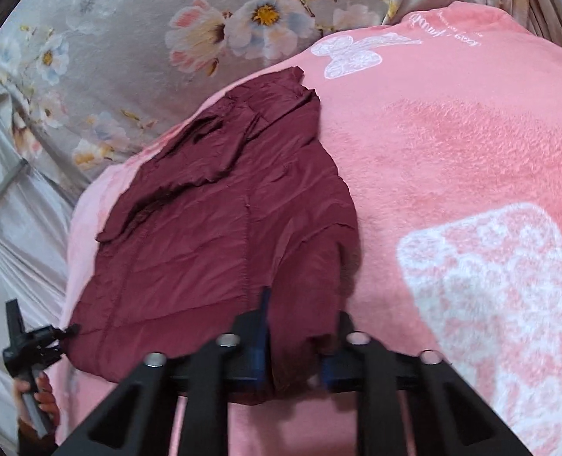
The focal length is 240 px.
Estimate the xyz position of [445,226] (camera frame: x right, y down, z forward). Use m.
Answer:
(0.095, -0.002, 0.116)

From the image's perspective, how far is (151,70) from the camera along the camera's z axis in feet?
1.55

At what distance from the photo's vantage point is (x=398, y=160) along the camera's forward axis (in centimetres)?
16.6

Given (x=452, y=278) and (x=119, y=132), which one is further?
(x=119, y=132)

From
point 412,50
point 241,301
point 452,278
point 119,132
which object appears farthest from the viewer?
point 119,132

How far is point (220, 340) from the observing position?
75 millimetres

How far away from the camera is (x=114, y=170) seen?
0.69 m

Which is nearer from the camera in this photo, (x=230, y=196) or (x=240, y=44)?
(x=230, y=196)

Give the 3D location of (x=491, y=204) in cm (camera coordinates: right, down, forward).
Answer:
(12.7, -1.6, 10.3)

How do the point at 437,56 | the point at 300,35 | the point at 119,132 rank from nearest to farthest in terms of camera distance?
the point at 437,56 < the point at 300,35 < the point at 119,132

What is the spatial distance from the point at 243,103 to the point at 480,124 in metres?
0.32

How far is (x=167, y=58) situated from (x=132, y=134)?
0.30 m

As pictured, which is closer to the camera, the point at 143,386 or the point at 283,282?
the point at 143,386

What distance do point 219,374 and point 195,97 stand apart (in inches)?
28.29

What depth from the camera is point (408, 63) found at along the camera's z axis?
0.26m

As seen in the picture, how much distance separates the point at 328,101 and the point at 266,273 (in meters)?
0.26

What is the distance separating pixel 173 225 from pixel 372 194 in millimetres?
200

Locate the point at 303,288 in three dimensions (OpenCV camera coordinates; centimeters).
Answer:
(1.0, 2.6, 10.0)

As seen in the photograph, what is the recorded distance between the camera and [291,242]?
0.14 metres

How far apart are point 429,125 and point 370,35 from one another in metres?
0.45

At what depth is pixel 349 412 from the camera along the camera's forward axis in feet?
0.28

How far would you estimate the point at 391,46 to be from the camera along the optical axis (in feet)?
1.03

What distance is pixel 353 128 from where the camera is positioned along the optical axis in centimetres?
22.3
